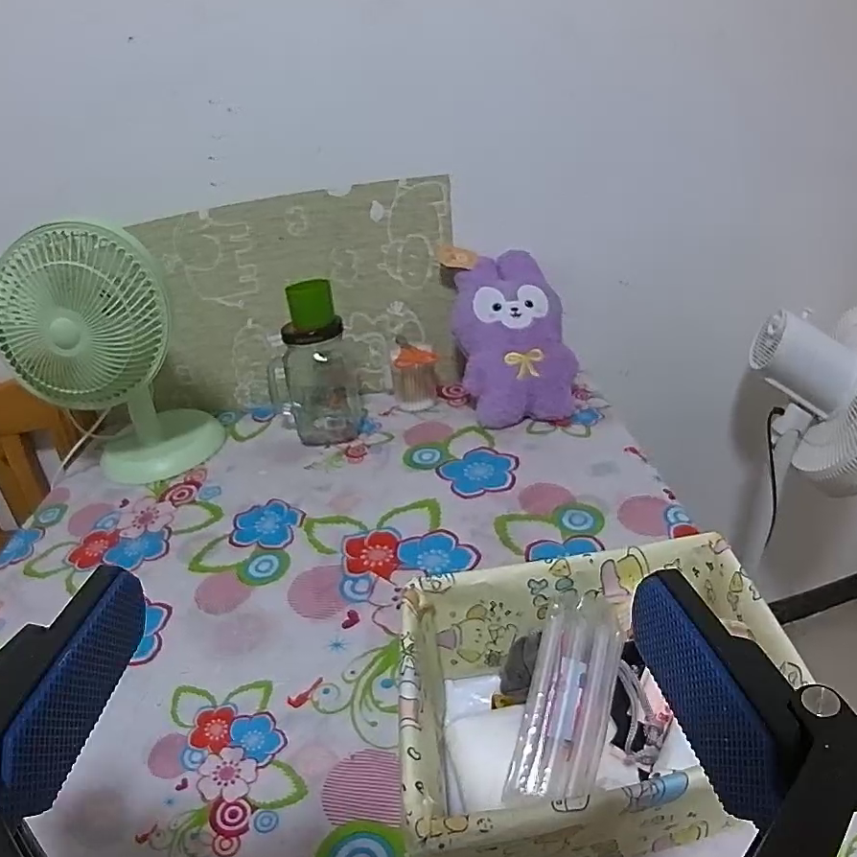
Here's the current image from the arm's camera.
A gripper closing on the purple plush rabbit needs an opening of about 12.0 centimeters.
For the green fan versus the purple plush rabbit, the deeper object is the purple plush rabbit.
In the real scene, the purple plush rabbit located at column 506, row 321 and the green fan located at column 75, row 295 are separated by 47.0 centimeters, point to point.
